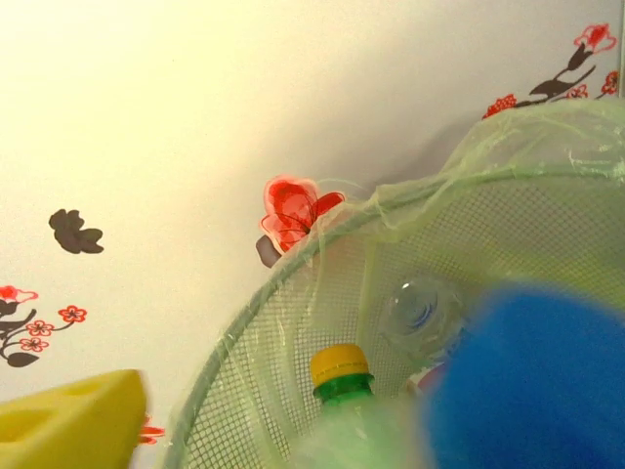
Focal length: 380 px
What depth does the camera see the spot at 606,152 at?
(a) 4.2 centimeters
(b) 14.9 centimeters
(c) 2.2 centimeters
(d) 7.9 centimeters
b
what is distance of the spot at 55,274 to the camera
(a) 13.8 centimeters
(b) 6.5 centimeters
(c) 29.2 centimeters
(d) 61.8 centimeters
c
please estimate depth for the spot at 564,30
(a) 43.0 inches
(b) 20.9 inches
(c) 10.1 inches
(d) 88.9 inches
c
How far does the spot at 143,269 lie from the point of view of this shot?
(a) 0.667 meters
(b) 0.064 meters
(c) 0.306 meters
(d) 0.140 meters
c
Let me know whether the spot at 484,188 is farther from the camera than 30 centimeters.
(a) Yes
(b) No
b
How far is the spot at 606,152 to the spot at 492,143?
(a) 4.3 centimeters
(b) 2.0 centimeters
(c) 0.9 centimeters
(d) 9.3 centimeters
a
